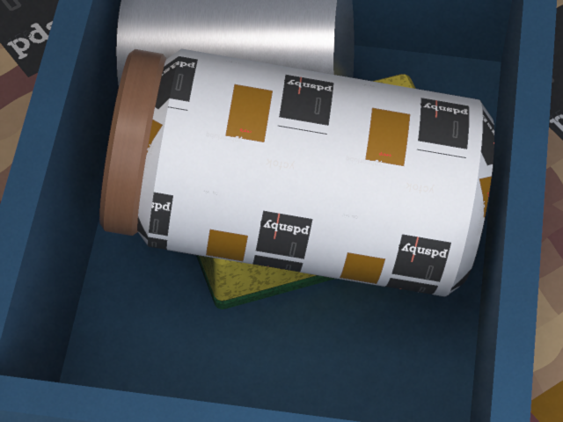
In the real scene, the jar at [298, 170] and the spot at pixel [2, 308] are separated by 12.3 centimetres, point to point.
The camera sees the jar at [298, 170] at a depth of 67.4 centimetres.
From the look of it, the spot at pixel [461, 321] is 77.6 centimetres from the camera.
From the viewpoint of this photo, the spot at pixel [521, 210] is 66.7 centimetres away.
The camera is separated from the spot at pixel [117, 120] by 67.6 centimetres.
From the look of it, the spot at pixel [265, 76] is 69.2 centimetres from the camera.
The distance from the spot at pixel [265, 76] to the spot at pixel [117, 120] is 6.1 centimetres.
The 3D distance between the spot at pixel [378, 276] and the spot at pixel [16, 284] comes to 14.4 centimetres.
